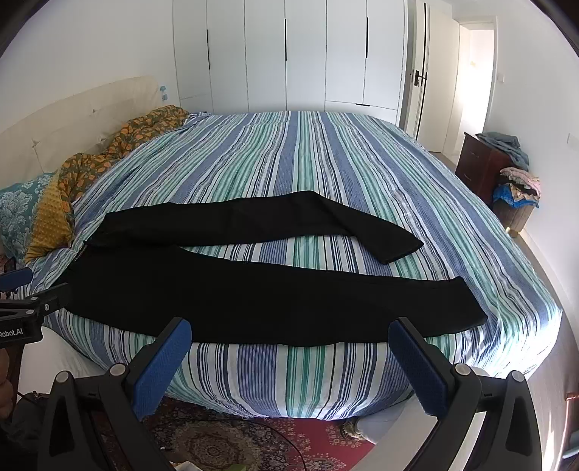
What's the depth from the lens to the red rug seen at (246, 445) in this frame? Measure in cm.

45.9 centimeters

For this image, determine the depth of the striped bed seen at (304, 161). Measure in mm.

783 millimeters

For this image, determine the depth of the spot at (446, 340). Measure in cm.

26.5 centimeters

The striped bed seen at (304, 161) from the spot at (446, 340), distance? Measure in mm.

687 millimeters

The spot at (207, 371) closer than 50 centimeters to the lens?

yes

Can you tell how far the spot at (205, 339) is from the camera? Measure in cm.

28.3 centimeters

